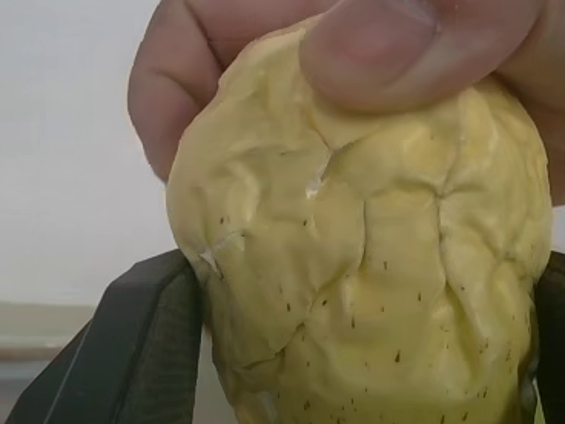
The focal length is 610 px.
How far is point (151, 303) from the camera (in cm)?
7.8
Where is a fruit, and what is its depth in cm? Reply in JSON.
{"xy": [364, 251], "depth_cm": 7.6}
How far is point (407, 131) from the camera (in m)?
0.08
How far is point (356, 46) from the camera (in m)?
0.08
